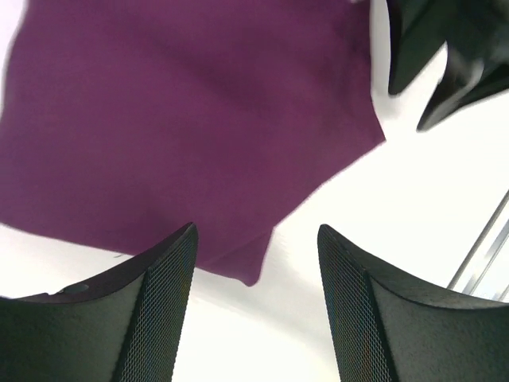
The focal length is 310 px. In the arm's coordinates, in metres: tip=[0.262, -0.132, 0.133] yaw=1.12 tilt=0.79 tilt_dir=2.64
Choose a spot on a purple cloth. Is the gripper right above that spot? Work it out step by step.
Purple cloth: pixel (157, 115)
Where the gripper would land: (251, 211)
Gap right in the picture ≈ -0.070 m
Gap up in the picture ≈ 0.072 m
Picture right, in the arm's axes = (cos(yaw), sin(yaw)) = (cos(1.12), sin(1.12)) = (0.436, 0.900)
Picture up, in the arm's axes = (-sin(yaw), cos(yaw)) = (-0.900, 0.436)
Move = gap right · picture right + gap up · picture up = -0.070 · (0.436, 0.900) + 0.072 · (-0.900, 0.436) = (-0.095, -0.032) m
New position = tip + move = (0.262, -0.132) + (-0.095, -0.032) = (0.167, -0.164) m
Distance to move = √((-0.095)² + (-0.032)²) = 0.100 m
Lined up (within 0.02 m)? 0.100 ≥ 0.02, so no
